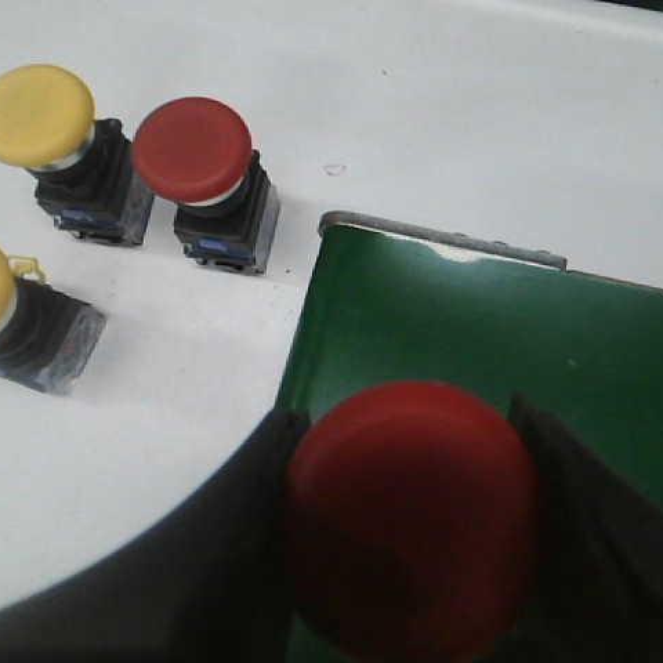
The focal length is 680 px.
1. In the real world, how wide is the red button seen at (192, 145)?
3.8 centimeters
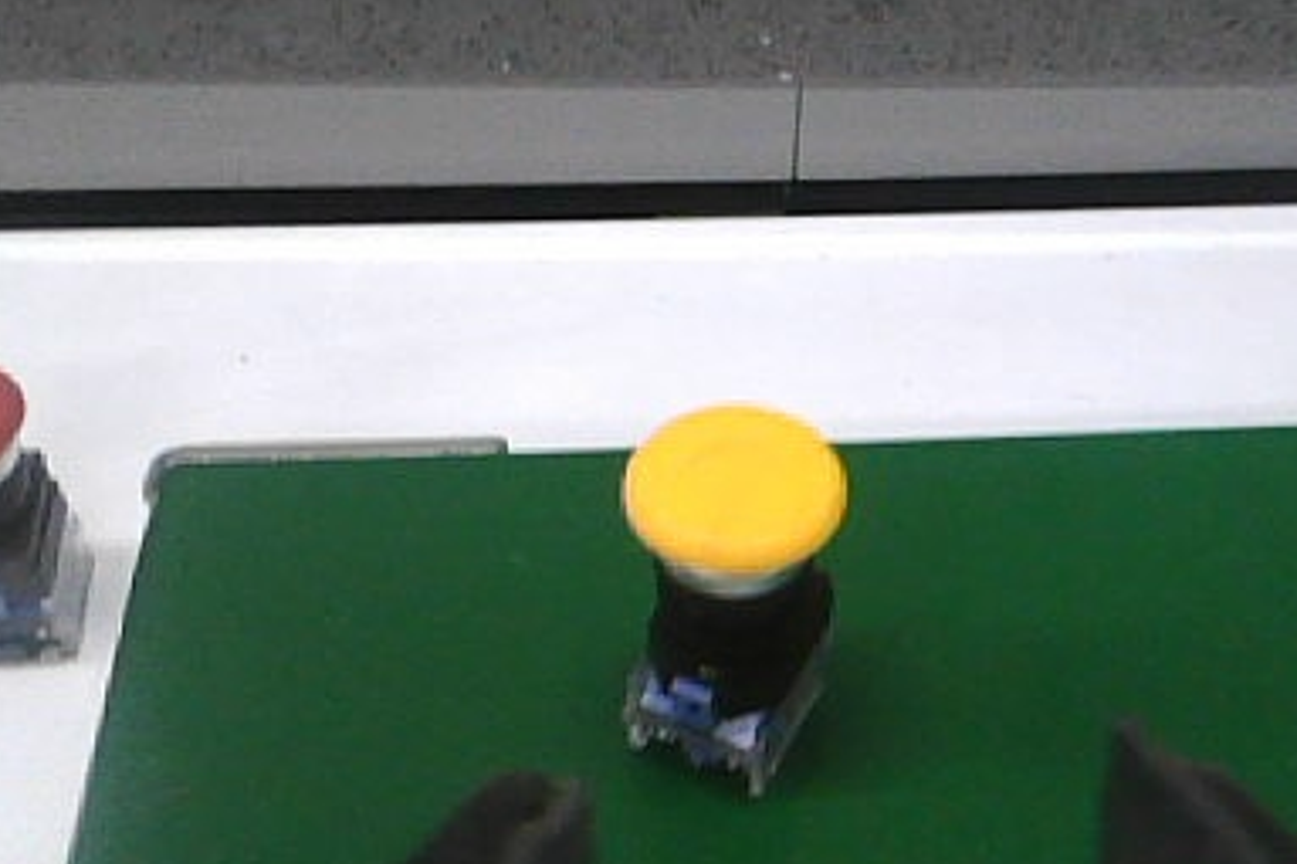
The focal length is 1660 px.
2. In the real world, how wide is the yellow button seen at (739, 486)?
3.9 centimeters
